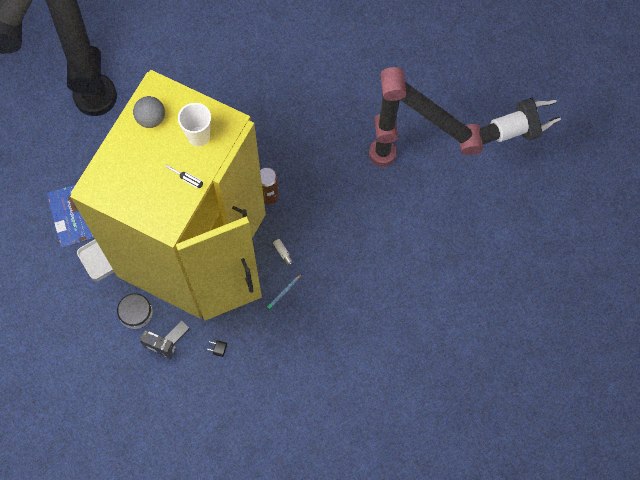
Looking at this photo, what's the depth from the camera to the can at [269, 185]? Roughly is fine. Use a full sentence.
Looking through the camera, the can at [269, 185] is about 2.7m away.
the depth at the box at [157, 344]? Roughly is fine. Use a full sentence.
Seen from the camera, the box at [157, 344] lies at a depth of 2.6m.
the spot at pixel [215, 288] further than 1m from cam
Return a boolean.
true
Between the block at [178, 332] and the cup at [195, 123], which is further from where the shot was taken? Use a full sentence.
Between the cup at [195, 123] and the block at [178, 332], the more distant from the lens is the block.
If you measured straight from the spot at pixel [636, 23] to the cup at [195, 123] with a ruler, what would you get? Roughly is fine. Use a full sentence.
The spot at pixel [636, 23] and the cup at [195, 123] sit about 1.4m from each other.
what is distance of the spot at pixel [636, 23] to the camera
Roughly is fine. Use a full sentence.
The depth of the spot at pixel [636, 23] is 3.0m.
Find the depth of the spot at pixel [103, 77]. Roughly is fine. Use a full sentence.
The camera sees the spot at pixel [103, 77] at a depth of 2.9m.
